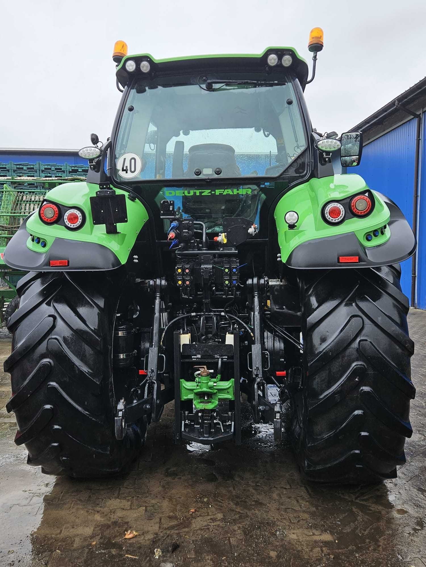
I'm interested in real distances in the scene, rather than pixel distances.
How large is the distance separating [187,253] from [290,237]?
68cm

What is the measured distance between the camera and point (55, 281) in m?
2.43

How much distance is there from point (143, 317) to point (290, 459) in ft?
4.70

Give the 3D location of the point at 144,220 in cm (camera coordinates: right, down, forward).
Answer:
(-46, -43, 287)

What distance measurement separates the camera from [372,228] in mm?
2201

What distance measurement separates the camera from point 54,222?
238 cm

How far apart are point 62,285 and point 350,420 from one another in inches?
68.0

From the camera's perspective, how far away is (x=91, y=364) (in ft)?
7.70

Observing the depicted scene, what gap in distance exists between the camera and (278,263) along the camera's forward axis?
2.89 meters

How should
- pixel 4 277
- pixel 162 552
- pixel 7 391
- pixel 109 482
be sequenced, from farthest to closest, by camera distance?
pixel 4 277
pixel 7 391
pixel 109 482
pixel 162 552

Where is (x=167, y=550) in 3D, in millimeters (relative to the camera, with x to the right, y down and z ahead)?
(-218, 1279, 2035)

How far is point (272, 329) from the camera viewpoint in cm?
278

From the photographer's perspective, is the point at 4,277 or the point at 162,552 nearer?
the point at 162,552

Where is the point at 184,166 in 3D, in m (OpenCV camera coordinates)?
(-0.20, -0.82, 2.96)

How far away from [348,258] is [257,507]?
4.82 feet

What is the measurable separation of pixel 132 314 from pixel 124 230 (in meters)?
0.64

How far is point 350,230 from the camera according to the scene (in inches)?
87.0

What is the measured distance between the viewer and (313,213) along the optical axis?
2373 millimetres

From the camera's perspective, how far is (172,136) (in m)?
3.04

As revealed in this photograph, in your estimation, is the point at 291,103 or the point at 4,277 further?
the point at 4,277

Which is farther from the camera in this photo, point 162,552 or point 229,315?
point 229,315

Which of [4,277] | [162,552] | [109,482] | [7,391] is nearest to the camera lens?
[162,552]

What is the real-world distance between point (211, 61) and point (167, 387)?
2.23 metres
